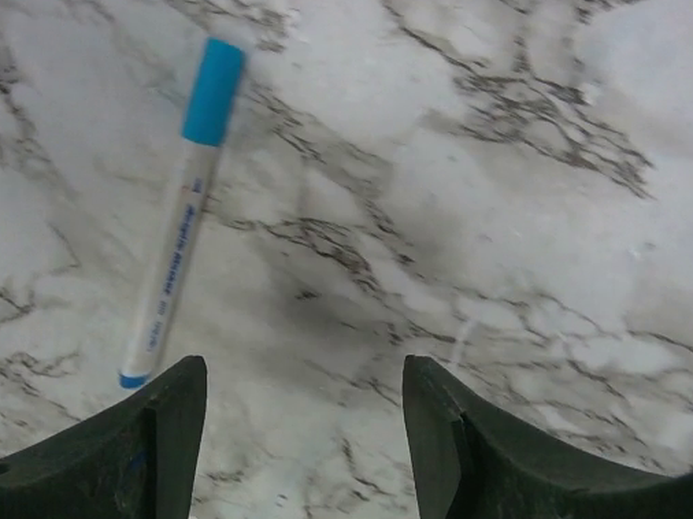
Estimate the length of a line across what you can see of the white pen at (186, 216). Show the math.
Actual span ≈ 1.2 cm
Opposite edges: (163, 211), (199, 220)
Apparent span = √((199 − 163)² + (220 − 211)²) = 37 px
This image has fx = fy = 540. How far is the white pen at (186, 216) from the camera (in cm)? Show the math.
Depth = focal length × actual span ÷ apparent span = 540 × 1.2 ÷ 37 = 17.5 cm
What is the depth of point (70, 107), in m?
0.18
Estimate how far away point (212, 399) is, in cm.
20.5
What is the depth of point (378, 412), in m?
0.20
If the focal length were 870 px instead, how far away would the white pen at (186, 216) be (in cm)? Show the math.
Depth = focal length × actual span ÷ apparent span = 870 × 1.2 ÷ 37 = 28.2 cm
